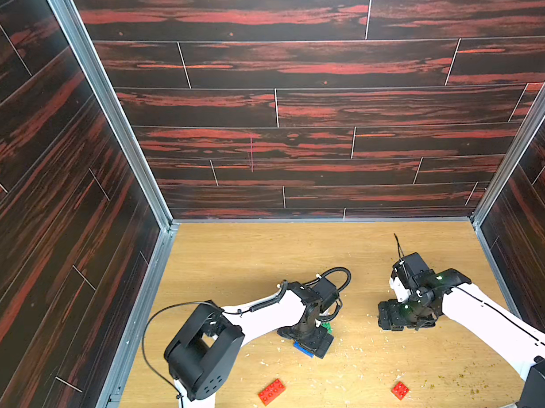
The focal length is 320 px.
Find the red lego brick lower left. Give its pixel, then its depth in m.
(273, 390), 0.829 m
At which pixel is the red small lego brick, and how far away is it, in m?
(400, 390), 0.826 m
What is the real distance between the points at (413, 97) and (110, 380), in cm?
115.0
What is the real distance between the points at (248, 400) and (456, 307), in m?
0.56
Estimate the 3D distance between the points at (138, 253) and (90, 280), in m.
0.27
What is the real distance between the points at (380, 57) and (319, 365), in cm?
81.3
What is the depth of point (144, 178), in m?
1.07
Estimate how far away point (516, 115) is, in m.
0.94
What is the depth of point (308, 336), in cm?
78.1
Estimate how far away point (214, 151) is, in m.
1.01
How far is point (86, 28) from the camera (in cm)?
77.2
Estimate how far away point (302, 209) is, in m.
1.22
